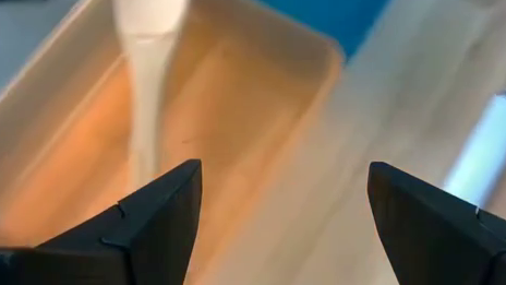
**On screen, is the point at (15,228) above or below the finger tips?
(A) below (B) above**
(A) below

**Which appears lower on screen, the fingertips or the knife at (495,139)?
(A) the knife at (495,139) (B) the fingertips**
(B) the fingertips

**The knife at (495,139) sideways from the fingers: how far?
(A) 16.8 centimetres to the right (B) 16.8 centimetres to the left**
(A) 16.8 centimetres to the right

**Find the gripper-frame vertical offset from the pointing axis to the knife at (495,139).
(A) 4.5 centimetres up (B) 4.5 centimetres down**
(B) 4.5 centimetres down

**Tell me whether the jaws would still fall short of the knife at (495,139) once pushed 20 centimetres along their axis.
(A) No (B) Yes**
(A) No

